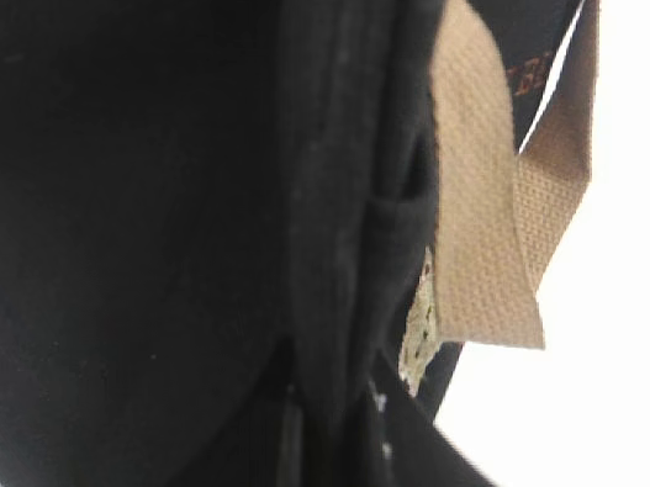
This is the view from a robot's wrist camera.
Find the depth of point column 408, row 469. I need it in inches.
Answer:
The camera's distance to point column 408, row 469 comes out to 3.0 in.
What's the distance from my viewpoint to point column 248, row 471, in inches?
Answer:
Point column 248, row 471 has a depth from the camera of 3.0 in.
What is the true 3D distance from point column 408, row 469 to point column 422, row 459, in inches?
Answer:
distance from point column 408, row 469 to point column 422, row 459 is roughly 0.1 in
What's the as-the-crow-flies distance from point column 238, row 446 to point column 395, row 462, in inches?
Answer:
The straight-line distance between point column 238, row 446 and point column 395, row 462 is 0.8 in.
